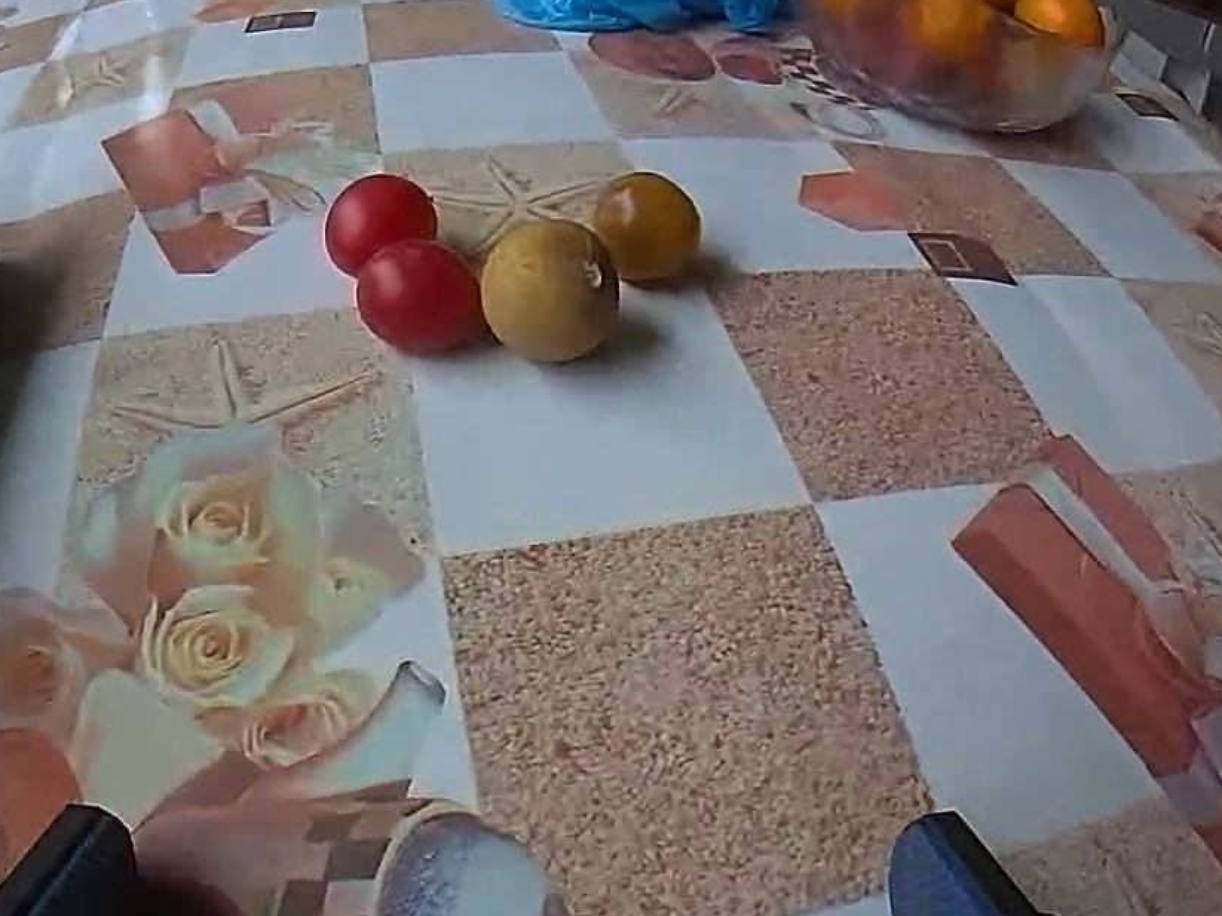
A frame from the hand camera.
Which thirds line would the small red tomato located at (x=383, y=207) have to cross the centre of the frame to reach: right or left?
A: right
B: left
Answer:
A
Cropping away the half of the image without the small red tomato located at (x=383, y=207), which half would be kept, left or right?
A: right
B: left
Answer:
B
